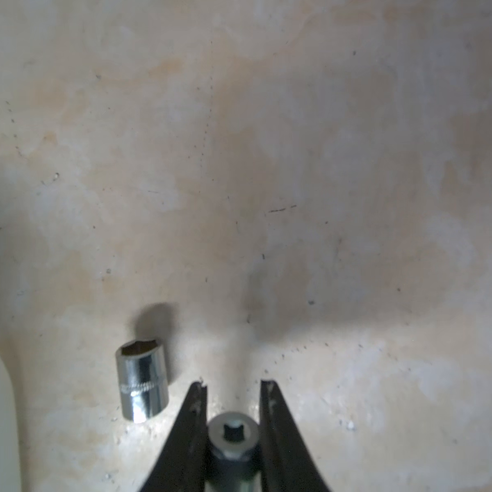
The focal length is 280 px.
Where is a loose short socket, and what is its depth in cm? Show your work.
Position in the image: (142, 381)
Edge pixels: (118, 383), (167, 378)
Apparent size = √((167 - 118)² + (383 - 378)²) = 49 px
Real size ≈ 2.0 cm
Depth = focal length × real size / apparent size = 280 × 2.0 / 49 = 11.4 cm
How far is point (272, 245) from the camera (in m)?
0.13
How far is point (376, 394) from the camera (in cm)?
12.7
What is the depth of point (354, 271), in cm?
12.5
